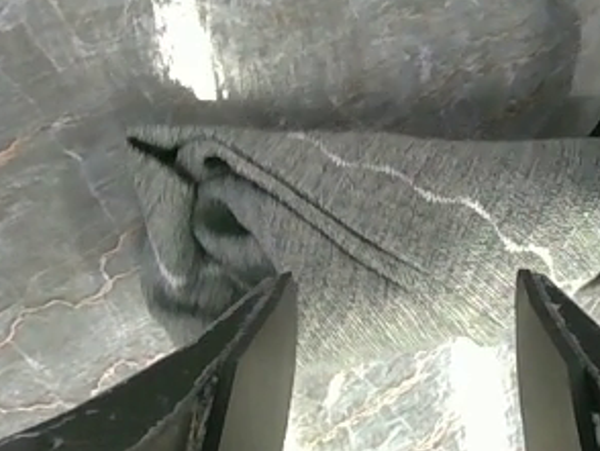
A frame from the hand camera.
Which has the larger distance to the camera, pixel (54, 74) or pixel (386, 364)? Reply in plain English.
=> Between pixel (54, 74) and pixel (386, 364), the object deeper in the scene is pixel (386, 364).
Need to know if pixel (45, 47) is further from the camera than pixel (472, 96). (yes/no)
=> No
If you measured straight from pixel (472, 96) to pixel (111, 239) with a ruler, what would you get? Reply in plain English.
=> As the crow flies, pixel (472, 96) to pixel (111, 239) is 11.2 centimeters.
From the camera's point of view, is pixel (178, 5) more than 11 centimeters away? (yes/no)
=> Yes
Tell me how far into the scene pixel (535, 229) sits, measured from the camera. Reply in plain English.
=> Seen from the camera, pixel (535, 229) lies at a depth of 18.9 centimeters.
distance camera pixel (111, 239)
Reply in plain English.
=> Pixel (111, 239) lies at roughly 20.4 centimeters from the camera.
